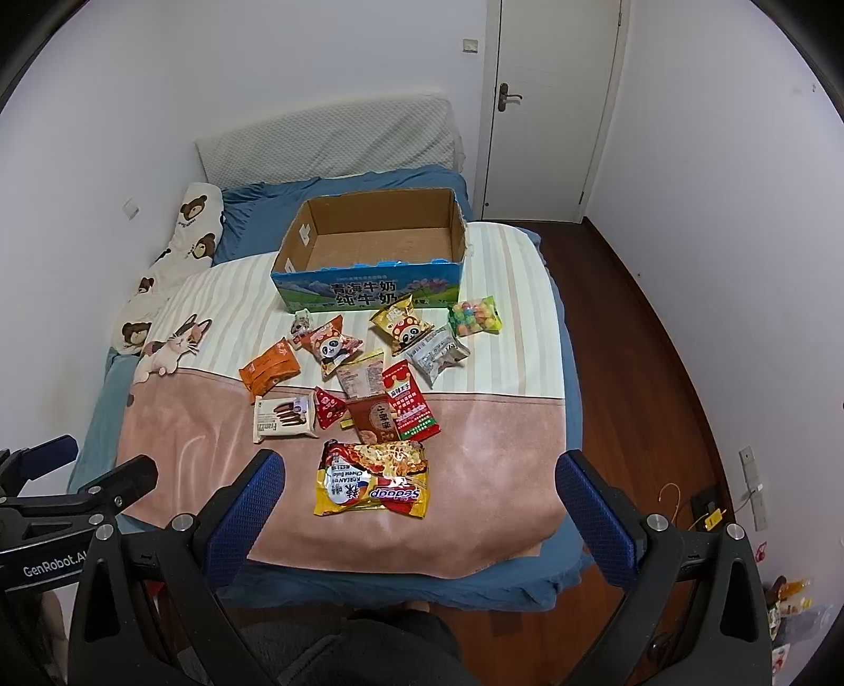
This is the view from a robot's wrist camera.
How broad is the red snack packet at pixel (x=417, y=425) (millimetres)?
43
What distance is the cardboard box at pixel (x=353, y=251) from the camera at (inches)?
23.1
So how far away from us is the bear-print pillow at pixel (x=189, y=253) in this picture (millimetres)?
1127
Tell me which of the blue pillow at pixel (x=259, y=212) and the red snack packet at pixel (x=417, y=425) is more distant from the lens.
blue pillow
